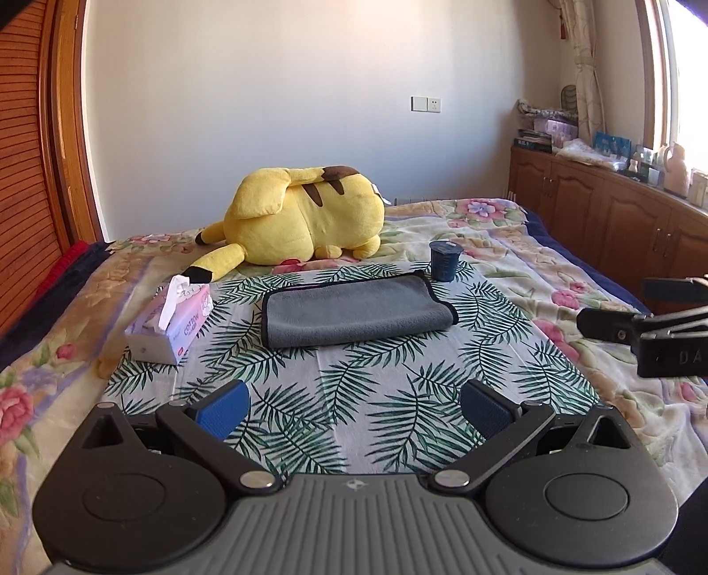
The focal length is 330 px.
(1) Quick one: depth of the surface at (412, 76)? Reply in plain English.
Solution: Somewhere near 55.3 in.
(2) From the camera's point of view, which is nearer: the surface at (601, 142) or the surface at (233, 343)? Reply in plain English.
Solution: Looks like the surface at (233, 343).
(3) what is distance of the surface at (139, 330) to the camera
Reply in plain English.
Solution: Depth: 15.3 in.
(4) the surface at (492, 196) vs the surface at (374, 359), which is further away
Reply in plain English.
Solution: The surface at (492, 196), it's more distant.
